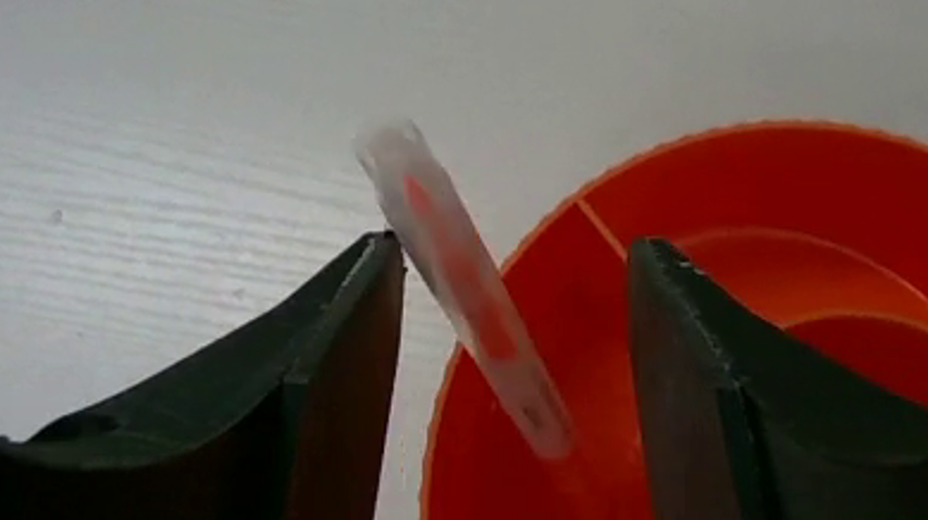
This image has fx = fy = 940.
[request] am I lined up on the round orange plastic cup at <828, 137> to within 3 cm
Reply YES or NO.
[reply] NO
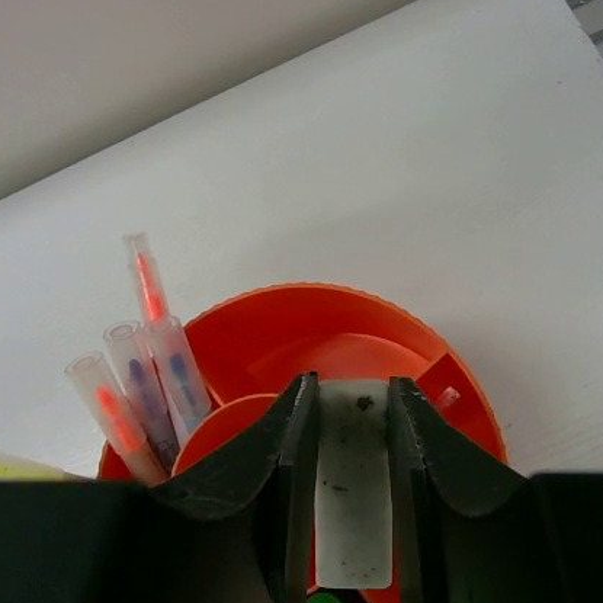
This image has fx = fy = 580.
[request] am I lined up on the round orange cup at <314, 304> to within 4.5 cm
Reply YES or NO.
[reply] NO
